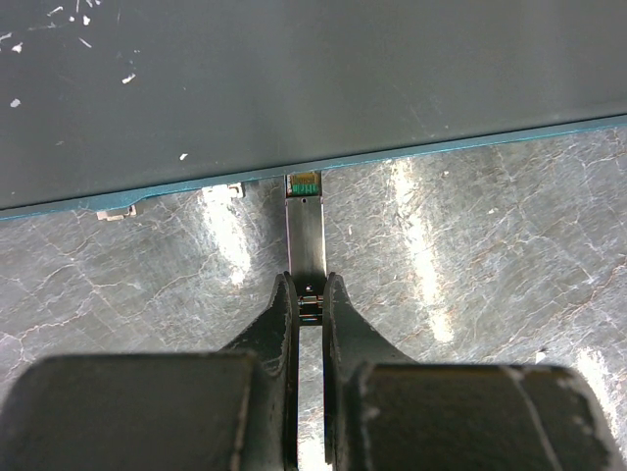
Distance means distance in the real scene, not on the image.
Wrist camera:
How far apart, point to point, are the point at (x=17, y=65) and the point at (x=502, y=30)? I get 0.13m.
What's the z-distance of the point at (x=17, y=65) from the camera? It's roughly 0.10m from the lens.
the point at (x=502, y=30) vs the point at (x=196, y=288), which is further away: The farther one is the point at (x=196, y=288).
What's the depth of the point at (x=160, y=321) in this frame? I'd say 0.16m.
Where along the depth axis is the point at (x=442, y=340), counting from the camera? It's about 0.17m away.
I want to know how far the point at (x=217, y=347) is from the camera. Close to 0.17m.
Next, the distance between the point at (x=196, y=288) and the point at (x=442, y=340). Estimated: 0.11m.
